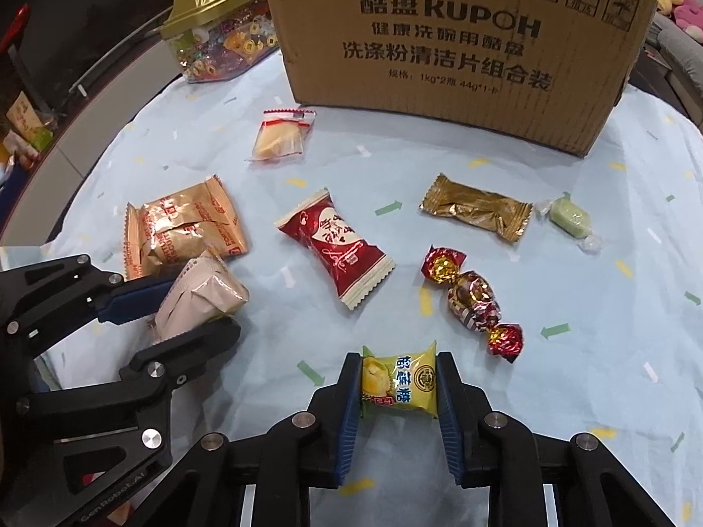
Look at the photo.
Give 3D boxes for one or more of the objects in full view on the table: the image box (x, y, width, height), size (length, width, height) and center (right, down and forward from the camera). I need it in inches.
- brown twist-wrapped candy: [421, 246, 103, 117]; [2.4, 0.8, 0.7]; [2.1, 0.7, 5.1] in
- red candy packet: [276, 189, 118, 121]; [2.4, 1.3, 0.7]; [-0.3, -0.4, 6.2] in

